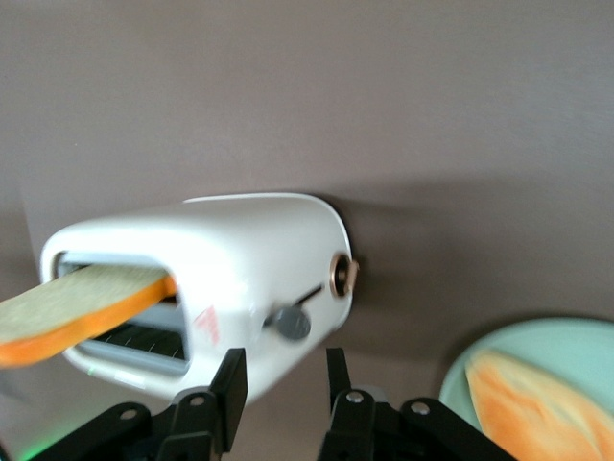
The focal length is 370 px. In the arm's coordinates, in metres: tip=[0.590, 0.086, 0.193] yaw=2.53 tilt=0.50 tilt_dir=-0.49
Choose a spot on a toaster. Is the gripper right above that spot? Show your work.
Toaster: at (249, 260)
Spot straight below the gripper: (406, 253)
Gap right in the picture ≈ -0.059 m
Gap up in the picture ≈ 0.022 m
Picture right, in the arm's axes = (cos(yaw), sin(yaw)) = (cos(2.53), sin(2.53)) = (-0.819, 0.574)
Picture up, in the arm's axes = (-sin(yaw), cos(yaw)) = (-0.574, -0.819)
Move = gap right × picture right + gap up × picture up = -0.059 × (-0.819, 0.574) + 0.022 × (-0.574, -0.819) = (0.036, -0.052) m
Target = tip + move = (0.590, 0.086) + (0.036, -0.052) = (0.626, 0.034) m
Distance to move = √(0.036² + (-0.052)²) = 0.063 m
Lined up (within 0.02 m)? 0.063 ≥ 0.02, so no
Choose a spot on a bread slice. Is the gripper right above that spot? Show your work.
Bread slice: at (77, 311)
Spot straight below the gripper: (406, 253)
Gap right in the picture ≈ -0.147 m
Gap up in the picture ≈ -0.006 m
Picture right, in the arm's axes = (cos(yaw), sin(yaw)) = (cos(2.53), sin(2.53)) = (-0.819, 0.574)
Picture up, in the arm's axes = (-sin(yaw), cos(yaw)) = (-0.574, -0.819)
Move = gap right × picture right + gap up × picture up = -0.147 × (-0.819, 0.574) + (-0.006) × (-0.574, -0.819) = (0.124, -0.079) m
Target = tip + move = (0.590, 0.086) + (0.124, -0.079) = (0.714, 0.007) m
Distance to move = √(0.124² + (-0.079)²) = 0.147 m
Lined up (within 0.02 m)? 0.147 ≥ 0.02, so no
